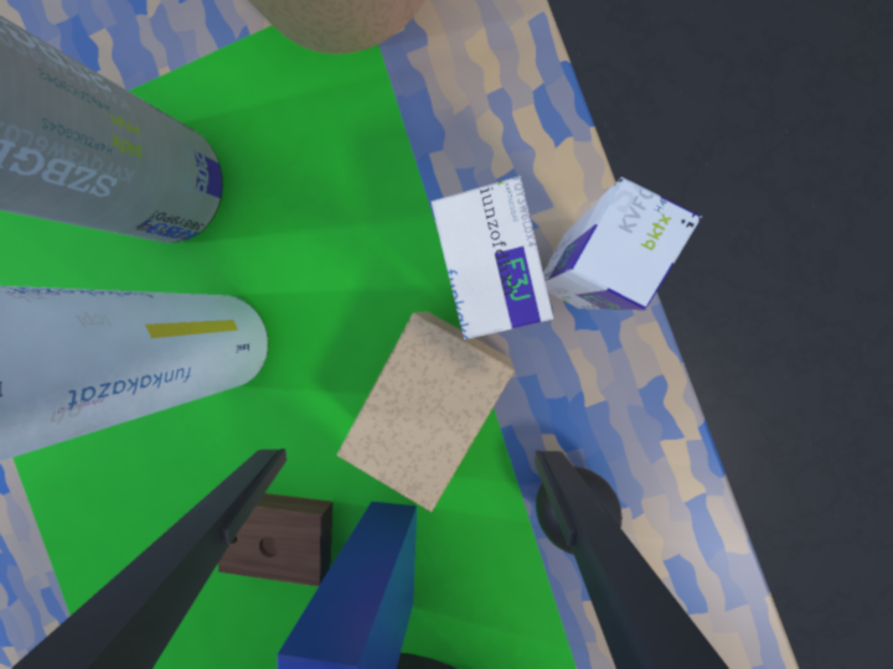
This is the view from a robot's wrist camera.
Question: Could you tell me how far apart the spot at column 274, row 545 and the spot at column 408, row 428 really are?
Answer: 12.0 cm

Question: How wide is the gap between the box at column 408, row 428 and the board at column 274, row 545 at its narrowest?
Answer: 4.8 cm

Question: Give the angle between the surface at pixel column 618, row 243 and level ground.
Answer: 0°

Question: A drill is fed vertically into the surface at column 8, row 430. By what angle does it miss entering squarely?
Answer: 90°

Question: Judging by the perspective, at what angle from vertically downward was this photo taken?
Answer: 8°

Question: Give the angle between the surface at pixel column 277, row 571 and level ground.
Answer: 0°

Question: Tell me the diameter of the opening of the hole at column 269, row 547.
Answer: 1.2 cm

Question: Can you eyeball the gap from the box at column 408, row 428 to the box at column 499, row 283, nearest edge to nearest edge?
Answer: 0.5 cm

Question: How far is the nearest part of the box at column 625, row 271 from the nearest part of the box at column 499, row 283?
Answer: 0.6 cm

